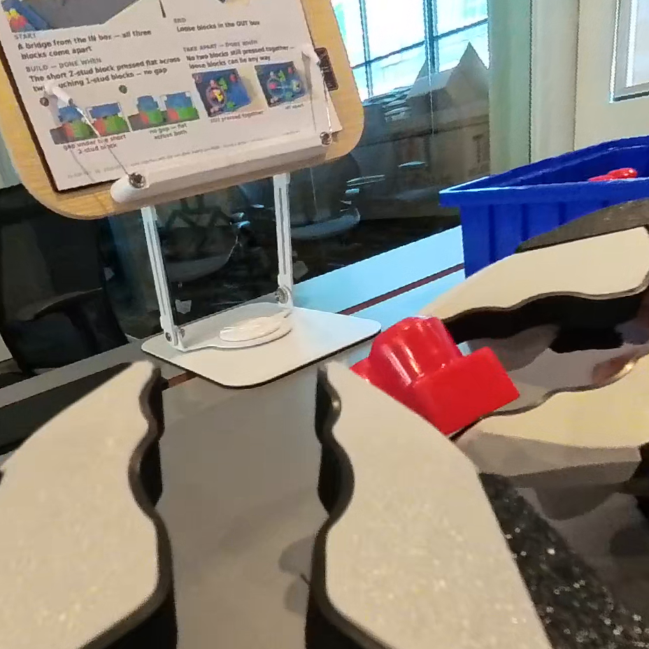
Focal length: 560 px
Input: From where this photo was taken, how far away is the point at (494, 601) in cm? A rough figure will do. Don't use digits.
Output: seven centimetres
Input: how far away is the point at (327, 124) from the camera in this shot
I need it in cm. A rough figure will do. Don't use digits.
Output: fifty-eight centimetres
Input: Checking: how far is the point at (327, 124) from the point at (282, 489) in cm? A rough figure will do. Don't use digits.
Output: thirty-nine centimetres
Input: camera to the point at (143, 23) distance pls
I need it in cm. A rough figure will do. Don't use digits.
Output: forty-eight centimetres
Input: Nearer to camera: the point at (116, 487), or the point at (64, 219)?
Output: the point at (116, 487)
